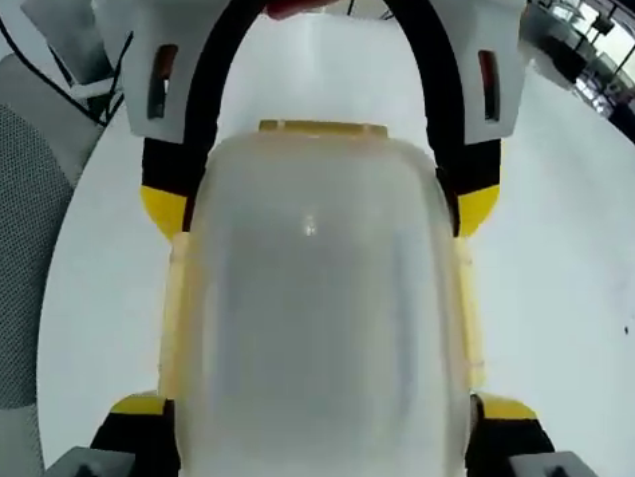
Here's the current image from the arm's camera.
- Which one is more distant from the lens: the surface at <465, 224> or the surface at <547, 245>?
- the surface at <547, 245>
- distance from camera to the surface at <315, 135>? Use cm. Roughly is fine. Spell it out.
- fifteen centimetres
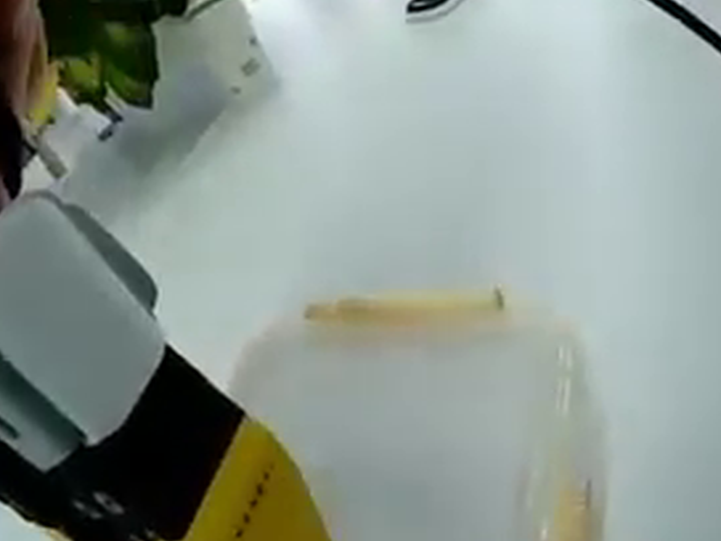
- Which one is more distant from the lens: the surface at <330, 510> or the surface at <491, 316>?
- the surface at <491, 316>
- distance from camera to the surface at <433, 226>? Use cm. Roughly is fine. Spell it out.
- thirty centimetres
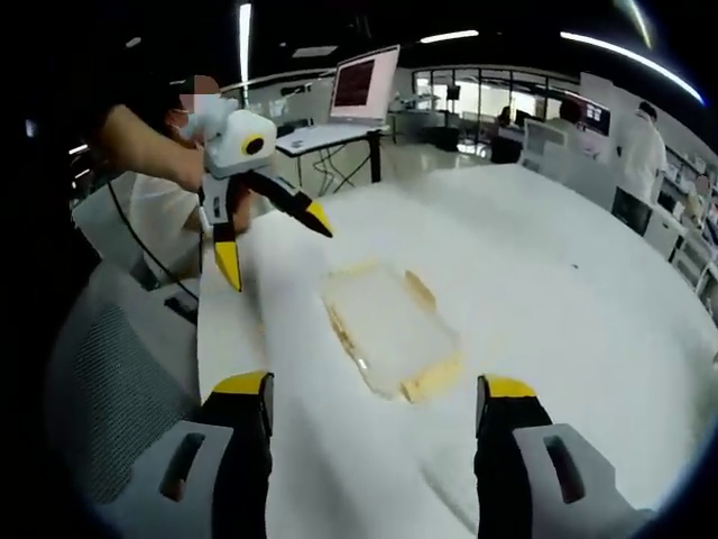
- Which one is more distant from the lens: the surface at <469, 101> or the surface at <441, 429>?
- the surface at <469, 101>
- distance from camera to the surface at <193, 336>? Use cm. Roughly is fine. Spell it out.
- twenty-six centimetres
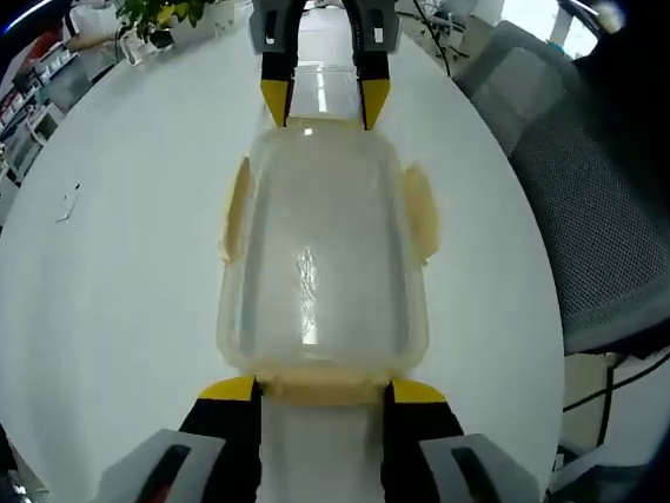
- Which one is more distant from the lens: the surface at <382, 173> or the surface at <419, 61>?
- the surface at <419, 61>
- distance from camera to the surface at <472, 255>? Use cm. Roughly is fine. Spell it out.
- eighteen centimetres
